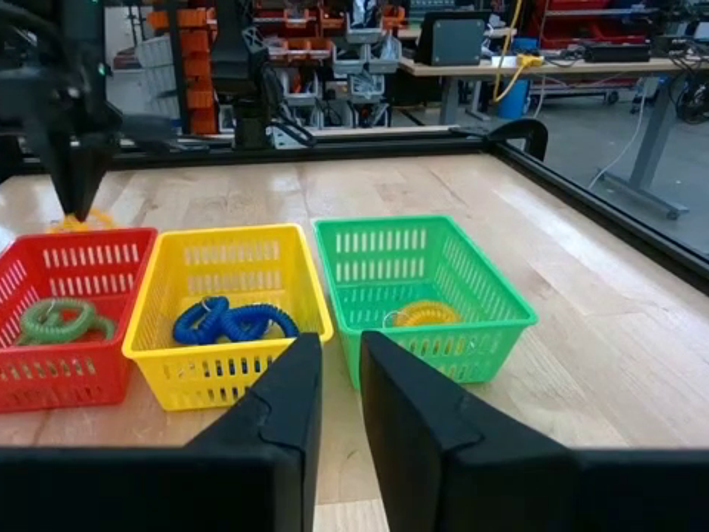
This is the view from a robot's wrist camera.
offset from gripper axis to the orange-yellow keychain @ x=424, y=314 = 3.1in right; 3.5in down
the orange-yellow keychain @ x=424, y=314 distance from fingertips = 9.2in
